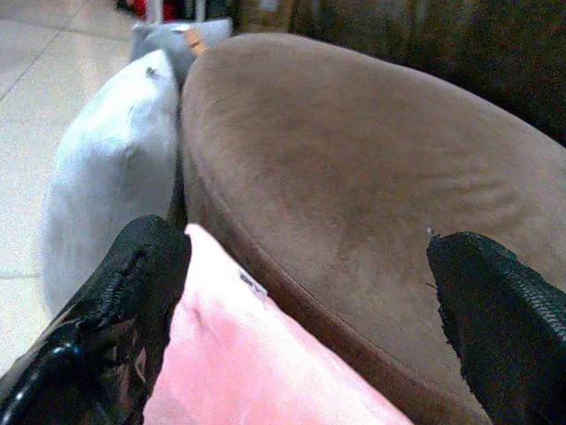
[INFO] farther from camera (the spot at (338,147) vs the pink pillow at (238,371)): The spot at (338,147)
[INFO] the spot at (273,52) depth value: 49 centimeters
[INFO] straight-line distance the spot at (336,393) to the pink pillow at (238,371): 6 centimeters
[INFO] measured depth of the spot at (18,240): 67 centimeters
